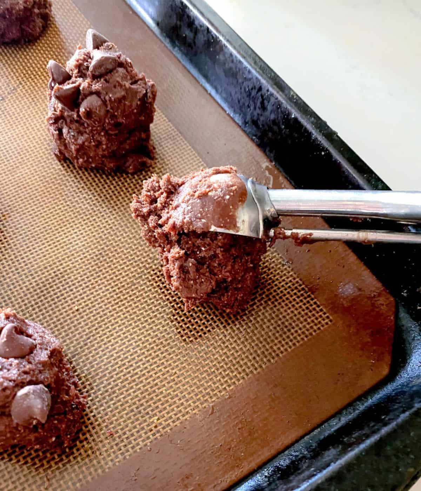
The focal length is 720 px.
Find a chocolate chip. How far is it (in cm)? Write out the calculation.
Location: (31, 405)
Endpoints: (17, 422), (46, 387)
Size in the image = √((46 − 17)² + (422 − 387)²) = 45 px
Real size ≈ 1.3 cm
Distance from the camera = focal length × real size ÷ size in the image = 720 × 1.3 ÷ 45 = 20.8 cm
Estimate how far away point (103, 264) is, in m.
0.250
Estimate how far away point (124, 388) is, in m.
0.229
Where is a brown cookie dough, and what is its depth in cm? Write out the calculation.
Location: (101, 108)
Endpoints: (86, 33), (117, 168)
Size in the image = √((117 − 86)² + (168 − 33)²) = 139 px
Real size ≈ 5.0 cm
Distance from the camera = focal length × real size ÷ size in the image = 720 × 5.0 ÷ 139 = 25.9 cm
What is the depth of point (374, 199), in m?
0.209
